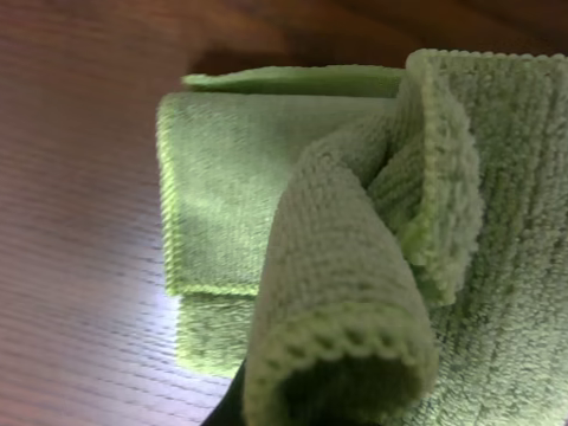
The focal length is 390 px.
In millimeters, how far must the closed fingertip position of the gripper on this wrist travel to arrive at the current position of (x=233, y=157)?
58

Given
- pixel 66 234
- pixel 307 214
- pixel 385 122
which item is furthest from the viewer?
pixel 66 234

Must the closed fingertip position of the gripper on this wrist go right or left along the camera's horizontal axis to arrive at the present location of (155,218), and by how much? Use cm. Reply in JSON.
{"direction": "left", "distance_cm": 4.8}

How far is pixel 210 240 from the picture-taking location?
126mm

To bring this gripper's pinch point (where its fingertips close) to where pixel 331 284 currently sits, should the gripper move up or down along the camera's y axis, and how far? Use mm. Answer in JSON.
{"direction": "up", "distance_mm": 24}

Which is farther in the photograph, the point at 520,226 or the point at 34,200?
the point at 34,200

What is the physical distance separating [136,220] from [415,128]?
0.354ft

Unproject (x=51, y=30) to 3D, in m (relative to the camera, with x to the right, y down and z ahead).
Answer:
(-0.078, -0.061, 0.127)

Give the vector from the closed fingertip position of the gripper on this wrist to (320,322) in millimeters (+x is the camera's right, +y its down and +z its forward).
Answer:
(5, -20, -43)

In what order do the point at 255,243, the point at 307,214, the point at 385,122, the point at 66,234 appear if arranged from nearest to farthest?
the point at 307,214
the point at 385,122
the point at 255,243
the point at 66,234

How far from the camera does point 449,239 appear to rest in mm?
75

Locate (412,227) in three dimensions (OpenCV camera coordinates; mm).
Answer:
(25, 3, 75)

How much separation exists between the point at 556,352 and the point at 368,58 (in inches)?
3.89

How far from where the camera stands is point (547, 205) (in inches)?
3.18

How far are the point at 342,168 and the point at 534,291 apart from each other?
5.2 centimetres

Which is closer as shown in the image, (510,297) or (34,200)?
(510,297)

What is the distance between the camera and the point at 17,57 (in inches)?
5.10

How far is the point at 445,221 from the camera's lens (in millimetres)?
74

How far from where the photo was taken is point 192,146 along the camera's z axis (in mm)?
116

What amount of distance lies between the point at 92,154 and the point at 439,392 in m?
0.134

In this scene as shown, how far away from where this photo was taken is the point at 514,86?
0.252 ft

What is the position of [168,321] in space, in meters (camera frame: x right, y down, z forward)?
(-0.048, 0.045, 0.158)

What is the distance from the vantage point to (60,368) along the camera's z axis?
16.7cm

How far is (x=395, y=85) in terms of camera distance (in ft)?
0.405

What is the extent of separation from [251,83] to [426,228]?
8.0 centimetres

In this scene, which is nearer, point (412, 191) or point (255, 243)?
point (412, 191)

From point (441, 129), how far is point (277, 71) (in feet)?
0.222
